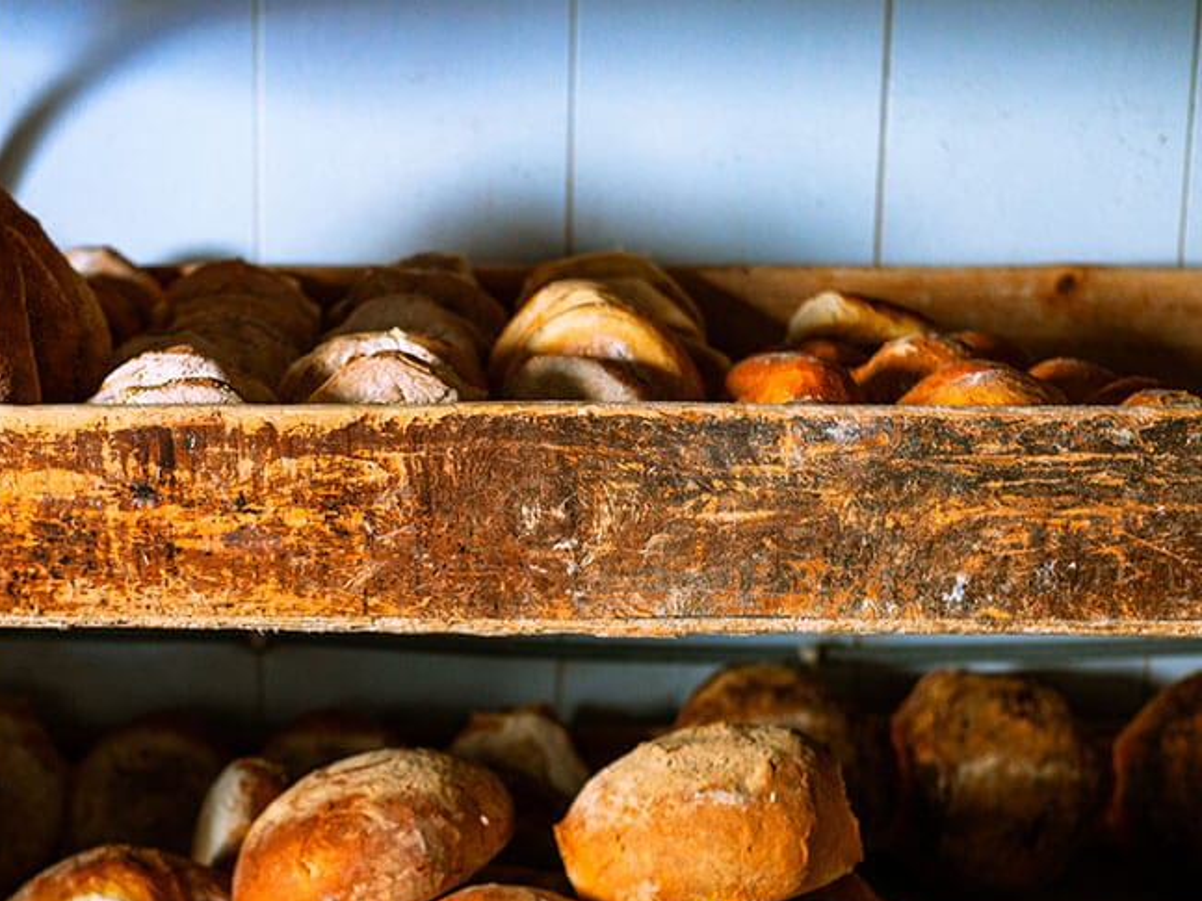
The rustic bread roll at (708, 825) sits 137.6 centimeters from the camera.
